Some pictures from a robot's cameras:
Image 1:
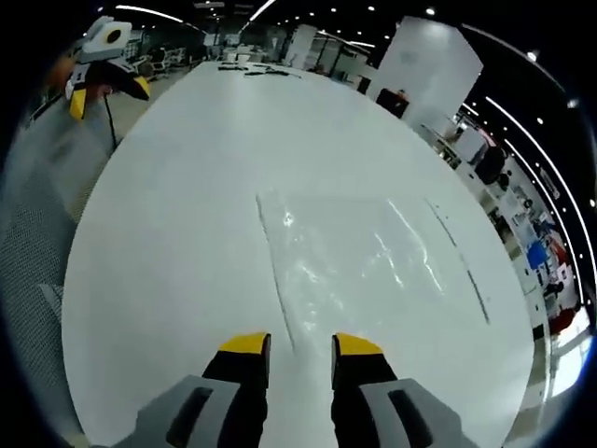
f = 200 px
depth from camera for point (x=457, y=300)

217 millimeters

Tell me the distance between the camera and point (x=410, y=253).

234 millimeters

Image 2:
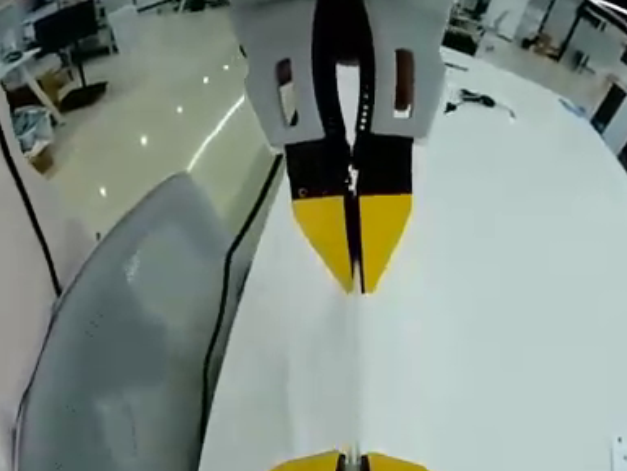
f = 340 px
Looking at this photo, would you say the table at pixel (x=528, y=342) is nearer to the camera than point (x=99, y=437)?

No

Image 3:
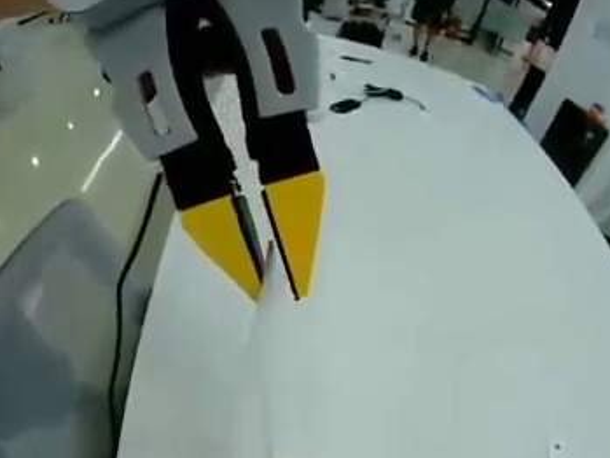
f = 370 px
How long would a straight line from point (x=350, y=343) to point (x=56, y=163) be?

2217 millimeters

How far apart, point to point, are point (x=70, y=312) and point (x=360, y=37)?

4540 millimeters

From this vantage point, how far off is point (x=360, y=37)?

4042 millimeters

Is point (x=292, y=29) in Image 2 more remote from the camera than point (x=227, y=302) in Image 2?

No

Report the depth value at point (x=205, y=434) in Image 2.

311 millimeters

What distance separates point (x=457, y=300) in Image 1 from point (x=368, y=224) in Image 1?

188 millimeters

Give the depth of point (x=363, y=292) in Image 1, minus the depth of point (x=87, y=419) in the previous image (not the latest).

-45 millimeters

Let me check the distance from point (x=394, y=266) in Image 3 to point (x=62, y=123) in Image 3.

2637 millimeters

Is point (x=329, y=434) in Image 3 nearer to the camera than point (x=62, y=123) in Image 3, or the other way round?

Point (x=329, y=434) in Image 3

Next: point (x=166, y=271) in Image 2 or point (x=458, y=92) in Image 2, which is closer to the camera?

Point (x=166, y=271) in Image 2

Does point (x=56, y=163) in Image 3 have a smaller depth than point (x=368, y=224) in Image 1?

No

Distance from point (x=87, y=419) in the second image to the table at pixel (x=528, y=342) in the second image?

555 millimeters

